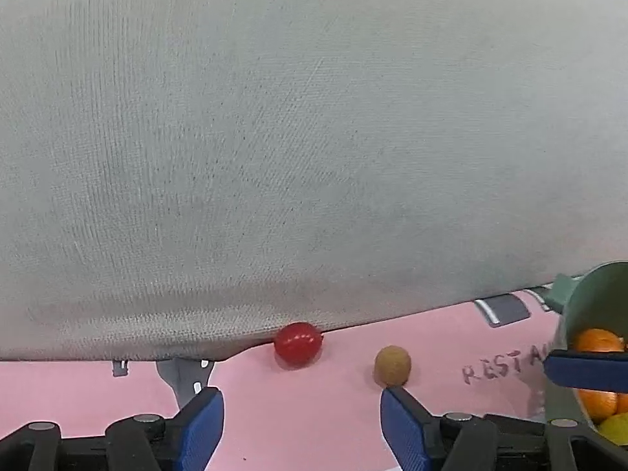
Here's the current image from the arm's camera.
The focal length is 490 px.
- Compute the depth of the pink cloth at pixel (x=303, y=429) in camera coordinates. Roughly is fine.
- 30 centimeters
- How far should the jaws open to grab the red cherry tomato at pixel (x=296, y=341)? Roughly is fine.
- 3 centimeters
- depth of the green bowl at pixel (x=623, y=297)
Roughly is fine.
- 32 centimeters
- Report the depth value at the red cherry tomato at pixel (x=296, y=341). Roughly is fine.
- 34 centimeters
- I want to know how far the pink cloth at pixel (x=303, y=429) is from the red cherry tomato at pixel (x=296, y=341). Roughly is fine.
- 6 centimeters
